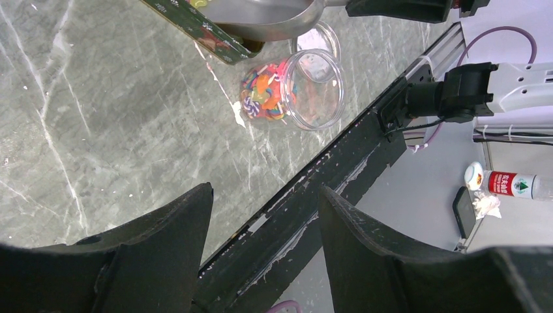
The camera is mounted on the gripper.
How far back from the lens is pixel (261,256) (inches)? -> 15.1 in
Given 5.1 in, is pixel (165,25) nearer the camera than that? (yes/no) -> no
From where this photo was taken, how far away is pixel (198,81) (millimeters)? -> 316 mm
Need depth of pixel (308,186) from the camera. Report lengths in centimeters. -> 42.2 cm
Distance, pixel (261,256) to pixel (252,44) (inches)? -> 10.6 in
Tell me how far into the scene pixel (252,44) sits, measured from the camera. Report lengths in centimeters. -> 29.7 cm
